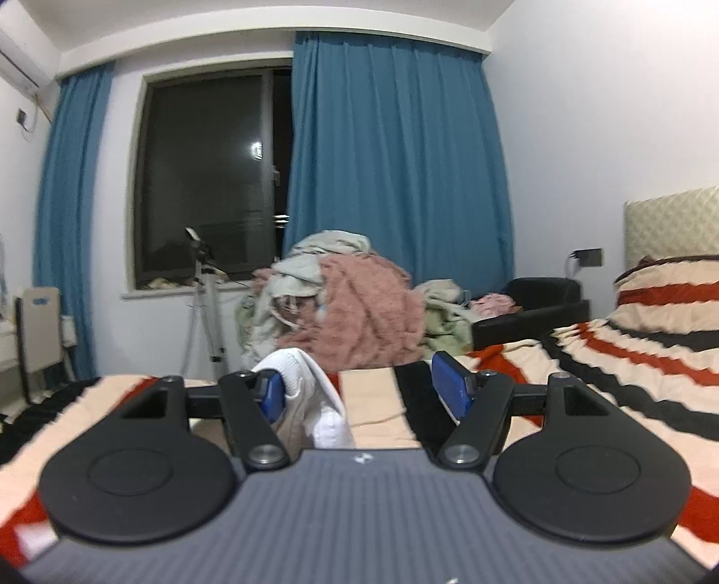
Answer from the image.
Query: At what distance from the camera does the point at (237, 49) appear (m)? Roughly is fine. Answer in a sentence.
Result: The distance from the camera to the point at (237, 49) is 1.70 m.
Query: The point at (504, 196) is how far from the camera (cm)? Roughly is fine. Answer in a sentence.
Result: The z-distance from the camera to the point at (504, 196) is 199 cm.
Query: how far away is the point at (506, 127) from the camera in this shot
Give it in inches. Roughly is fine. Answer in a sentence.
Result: The estimated depth of the point at (506, 127) from the camera is 74 in.
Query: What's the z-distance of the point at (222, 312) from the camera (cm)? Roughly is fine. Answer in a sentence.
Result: The distance between the lens and the point at (222, 312) is 163 cm.
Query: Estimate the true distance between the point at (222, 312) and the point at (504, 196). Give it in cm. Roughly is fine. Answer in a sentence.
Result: The direct distance between the point at (222, 312) and the point at (504, 196) works out to 183 cm.
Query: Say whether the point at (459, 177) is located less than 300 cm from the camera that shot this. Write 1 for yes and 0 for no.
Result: 1
